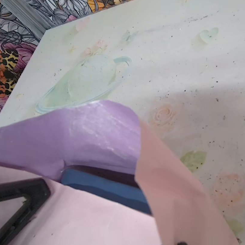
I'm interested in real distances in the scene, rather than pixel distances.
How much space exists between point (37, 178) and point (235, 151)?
205 mm

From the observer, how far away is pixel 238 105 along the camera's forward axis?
9.70 inches

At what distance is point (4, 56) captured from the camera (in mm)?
763

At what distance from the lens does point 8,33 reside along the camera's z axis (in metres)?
0.776

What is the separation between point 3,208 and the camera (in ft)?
0.537

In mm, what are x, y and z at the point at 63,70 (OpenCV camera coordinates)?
(-137, -121, 583)

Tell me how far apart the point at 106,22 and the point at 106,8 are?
12.1 centimetres

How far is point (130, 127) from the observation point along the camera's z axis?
117 mm

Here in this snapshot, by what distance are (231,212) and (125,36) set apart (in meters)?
0.419

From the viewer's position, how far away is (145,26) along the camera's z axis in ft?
1.513

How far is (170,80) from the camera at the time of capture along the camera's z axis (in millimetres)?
343

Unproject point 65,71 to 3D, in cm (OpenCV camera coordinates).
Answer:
(-13.1, -11.8, 57.5)

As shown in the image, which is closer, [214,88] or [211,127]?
[211,127]

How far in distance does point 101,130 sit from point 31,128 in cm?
4.7

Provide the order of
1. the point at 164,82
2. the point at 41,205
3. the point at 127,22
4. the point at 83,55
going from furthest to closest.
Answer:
the point at 83,55
the point at 127,22
the point at 164,82
the point at 41,205

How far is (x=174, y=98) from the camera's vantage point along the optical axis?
32.1 cm

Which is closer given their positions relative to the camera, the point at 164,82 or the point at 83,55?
the point at 164,82

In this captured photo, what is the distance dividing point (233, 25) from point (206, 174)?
0.243m

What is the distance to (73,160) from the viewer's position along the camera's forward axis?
159 mm

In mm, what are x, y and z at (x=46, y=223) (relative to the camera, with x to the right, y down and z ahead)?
(-52, 68, 158)

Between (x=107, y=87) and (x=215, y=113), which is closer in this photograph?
(x=215, y=113)

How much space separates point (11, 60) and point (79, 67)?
0.338 m

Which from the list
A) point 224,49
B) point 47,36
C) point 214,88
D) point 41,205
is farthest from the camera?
point 47,36
